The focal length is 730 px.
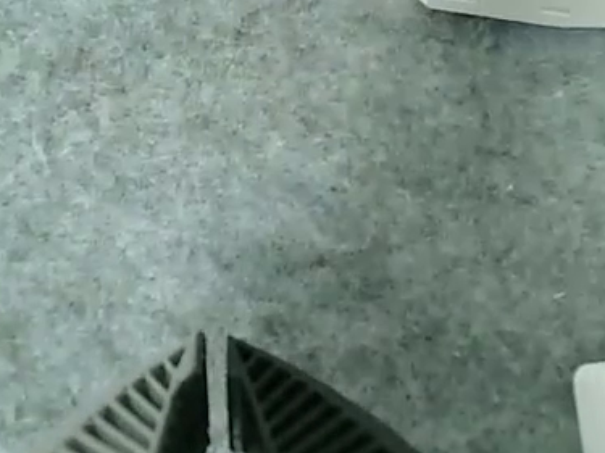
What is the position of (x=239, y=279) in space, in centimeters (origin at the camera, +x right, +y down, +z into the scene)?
(-1.4, 1.2, 16.6)

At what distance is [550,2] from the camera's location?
6.55 inches

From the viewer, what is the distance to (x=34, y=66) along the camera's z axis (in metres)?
0.17

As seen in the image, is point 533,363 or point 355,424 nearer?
point 355,424

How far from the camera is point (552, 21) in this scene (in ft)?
0.57

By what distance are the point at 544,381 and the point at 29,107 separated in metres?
0.13

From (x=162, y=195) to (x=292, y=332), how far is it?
4.4 centimetres

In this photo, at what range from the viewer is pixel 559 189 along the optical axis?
0.562ft

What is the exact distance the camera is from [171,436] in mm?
96

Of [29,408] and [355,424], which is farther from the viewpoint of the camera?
[29,408]

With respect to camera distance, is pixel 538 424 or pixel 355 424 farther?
pixel 538 424

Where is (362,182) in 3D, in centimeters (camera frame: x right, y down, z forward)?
(1.4, -1.0, 17.0)

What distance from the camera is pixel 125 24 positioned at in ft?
0.58

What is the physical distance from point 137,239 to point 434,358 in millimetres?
73

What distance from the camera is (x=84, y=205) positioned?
0.551ft

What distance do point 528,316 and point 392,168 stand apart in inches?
1.79

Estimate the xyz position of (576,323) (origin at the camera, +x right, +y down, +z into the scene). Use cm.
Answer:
(6.2, 2.2, 16.7)

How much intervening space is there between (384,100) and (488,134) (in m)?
0.03

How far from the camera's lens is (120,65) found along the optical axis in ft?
0.57

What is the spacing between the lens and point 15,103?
0.563 feet
